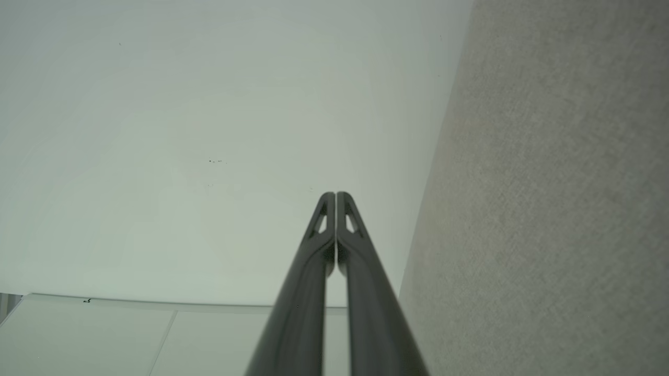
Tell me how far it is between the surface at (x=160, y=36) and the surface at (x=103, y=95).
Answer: approx 19.0 centimetres
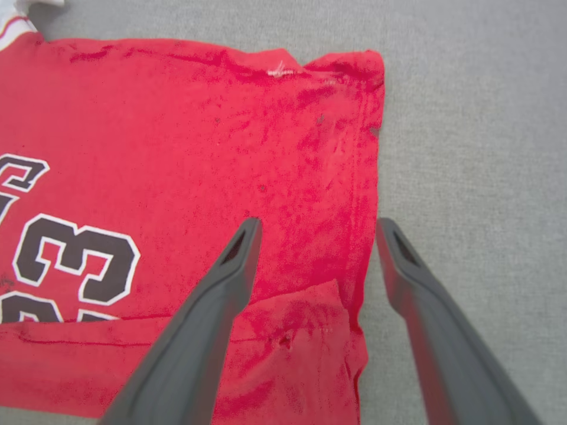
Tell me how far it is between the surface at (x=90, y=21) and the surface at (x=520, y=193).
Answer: approx 37.1 centimetres
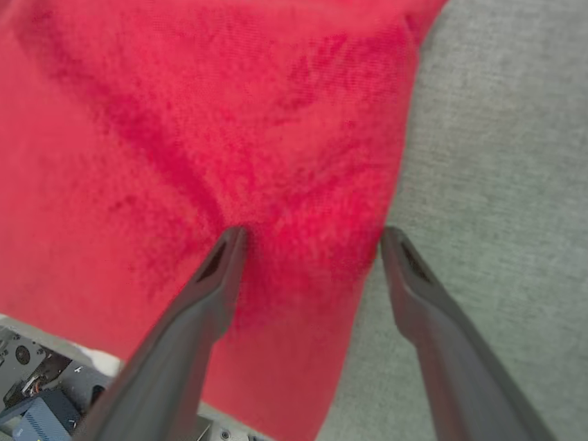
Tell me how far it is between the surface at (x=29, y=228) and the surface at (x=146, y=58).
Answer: approx 8.5 centimetres
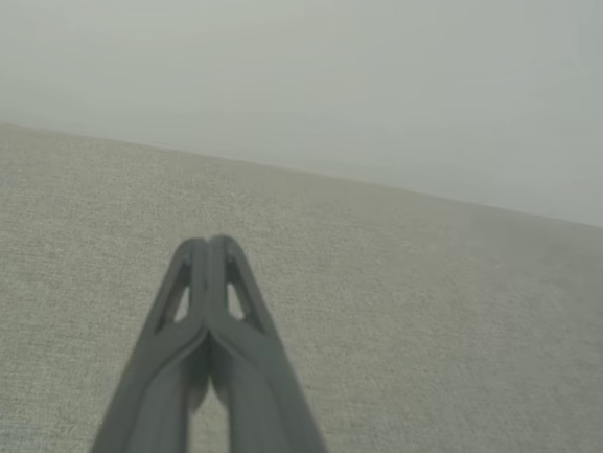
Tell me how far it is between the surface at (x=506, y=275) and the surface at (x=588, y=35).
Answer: approx 43.2 centimetres
